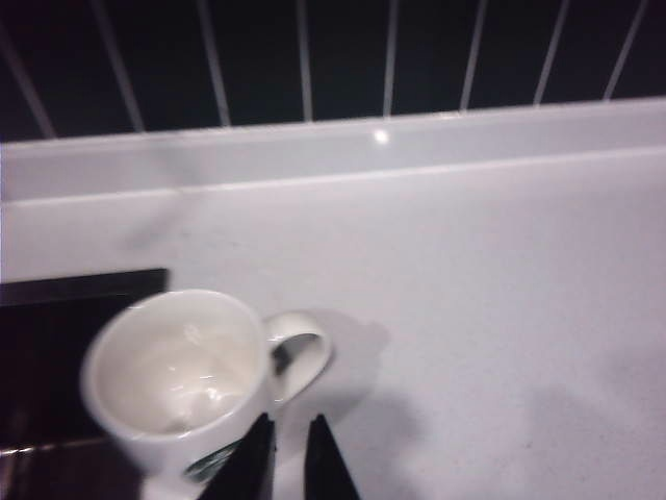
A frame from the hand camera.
Question: Is it the spot at [401, 322] or the mug located at [182, 380] that's farther from the camera?
Answer: the spot at [401, 322]

Question: I'm wondering how far the counter located at [500, 282] is from the mug located at [182, 380]. Report lengths in mm.
Answer: about 257mm

Question: Does the counter located at [500, 282] or the spot at [40, 418] sit farther from the camera?
Answer: the counter located at [500, 282]

Question: Need to know the nearer one: the spot at [553, 350] or the spot at [51, 170].
Answer: the spot at [553, 350]

Question: what's the real distance the spot at [51, 170] to the spot at [1, 230]
Report lengths in mm.
Answer: about 69mm

Question: the depth at the spot at [1, 230] (mm)?
Answer: about 427mm

Question: How far is the spot at [219, 199] from where the picture was taken (mm)?
Answer: about 464mm

Question: How far away from the viewer does the spot at [418, 71] sit (mm)?
Answer: about 440mm

